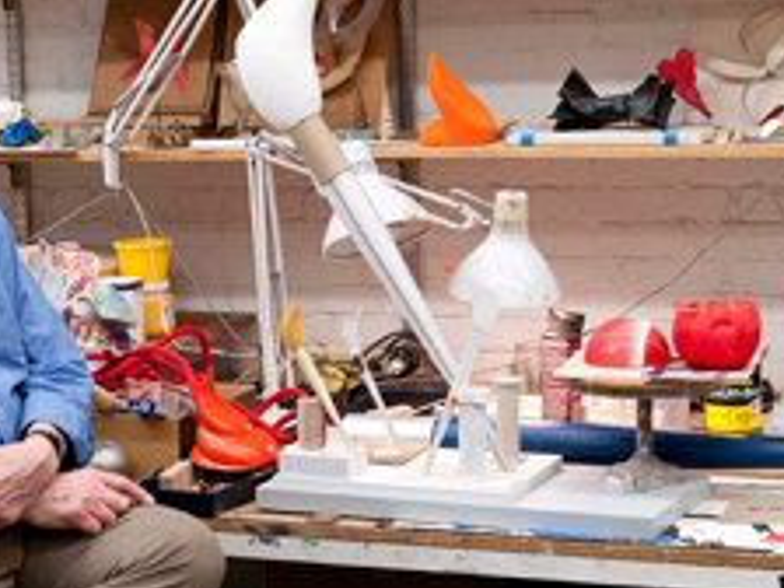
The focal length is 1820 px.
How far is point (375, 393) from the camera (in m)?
2.94
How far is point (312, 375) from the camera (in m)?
2.88
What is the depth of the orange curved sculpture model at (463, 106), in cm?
329.1
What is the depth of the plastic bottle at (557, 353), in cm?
328.9
